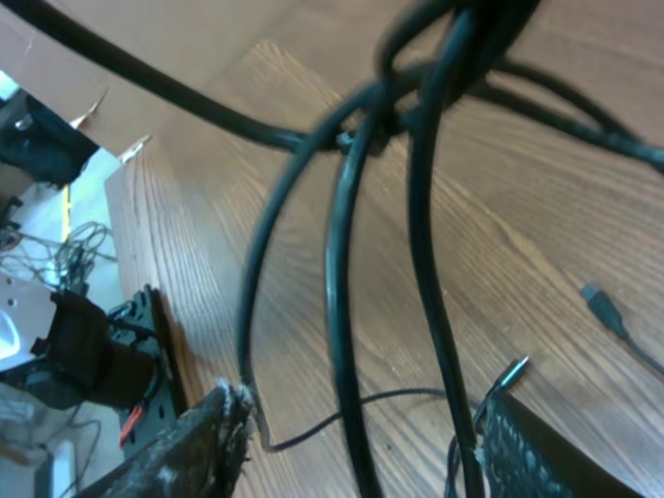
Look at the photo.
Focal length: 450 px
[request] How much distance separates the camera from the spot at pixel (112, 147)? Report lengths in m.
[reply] 0.906 m
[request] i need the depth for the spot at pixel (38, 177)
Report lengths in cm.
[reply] 342.6 cm
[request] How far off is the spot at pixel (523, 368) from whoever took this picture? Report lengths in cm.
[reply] 32.8 cm
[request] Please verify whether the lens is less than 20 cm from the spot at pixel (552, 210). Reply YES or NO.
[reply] NO
